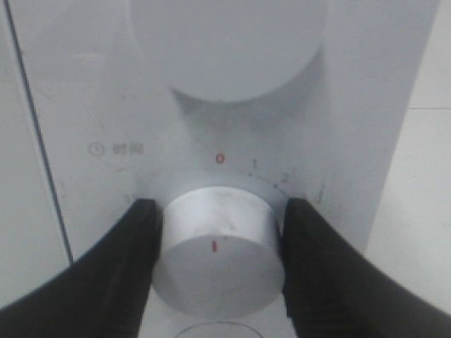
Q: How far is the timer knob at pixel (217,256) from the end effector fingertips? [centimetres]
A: Distance is 1.2 centimetres.
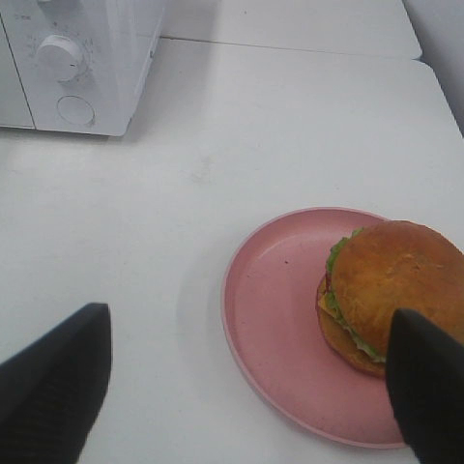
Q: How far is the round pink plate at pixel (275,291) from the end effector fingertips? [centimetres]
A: Distance is 28.6 centimetres.
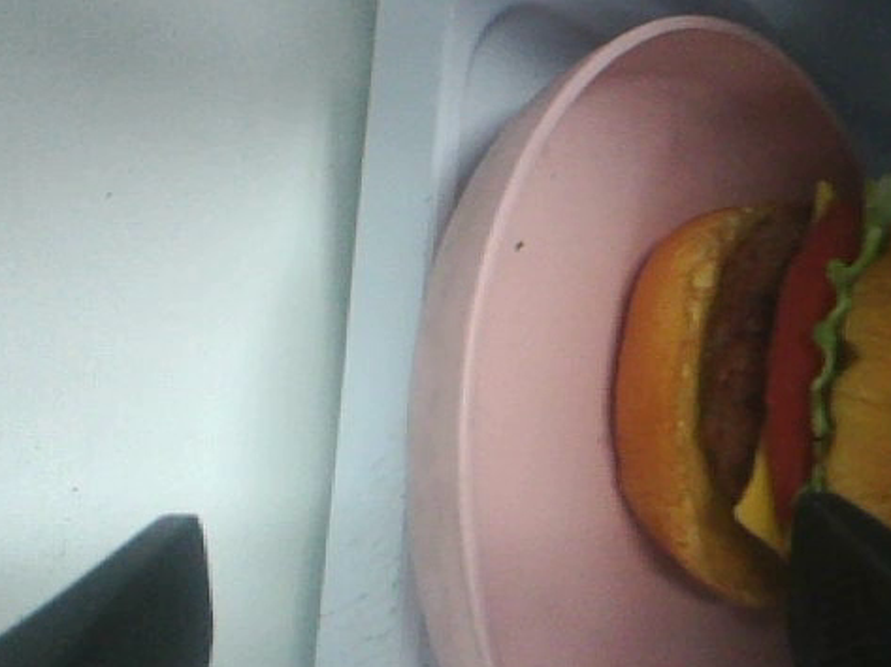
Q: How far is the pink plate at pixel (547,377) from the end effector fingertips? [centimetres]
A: Distance is 11.5 centimetres.
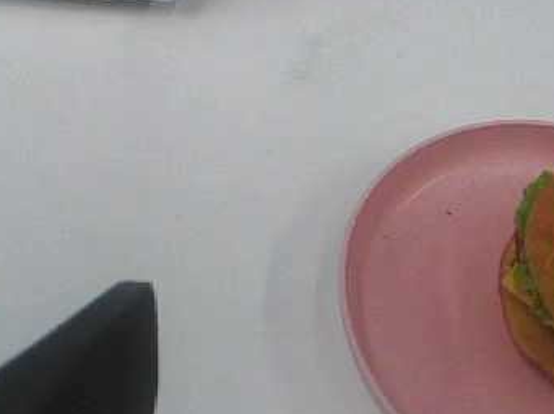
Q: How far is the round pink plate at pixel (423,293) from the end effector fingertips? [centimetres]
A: Distance is 27.6 centimetres.
